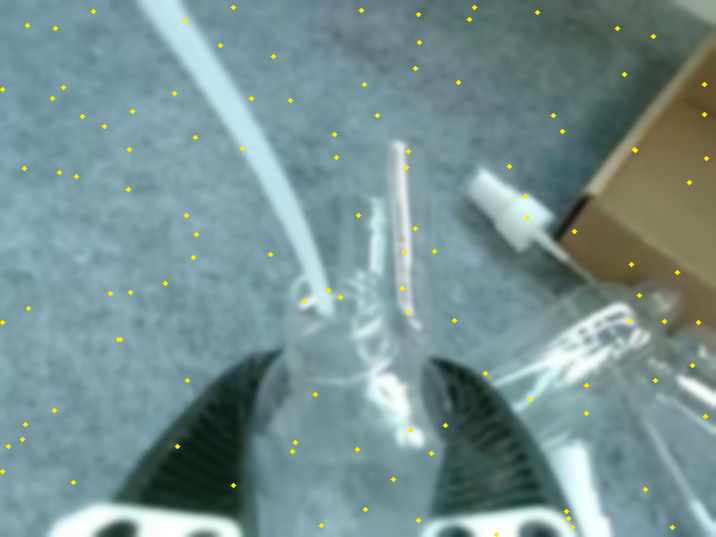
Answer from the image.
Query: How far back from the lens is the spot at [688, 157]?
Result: Looks like 27.4 centimetres.
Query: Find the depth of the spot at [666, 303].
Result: Roughly 19.8 centimetres.
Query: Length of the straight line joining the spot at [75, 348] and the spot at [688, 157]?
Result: Somewhere around 31.3 centimetres.
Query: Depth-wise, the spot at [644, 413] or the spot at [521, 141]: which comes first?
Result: Should be the spot at [644, 413].
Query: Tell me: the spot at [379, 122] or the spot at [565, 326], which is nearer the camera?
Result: I'd say the spot at [565, 326].
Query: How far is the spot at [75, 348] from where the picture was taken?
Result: I'd estimate 20.1 centimetres.
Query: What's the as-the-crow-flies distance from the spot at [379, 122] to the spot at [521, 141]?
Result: Somewhere around 7.7 centimetres.
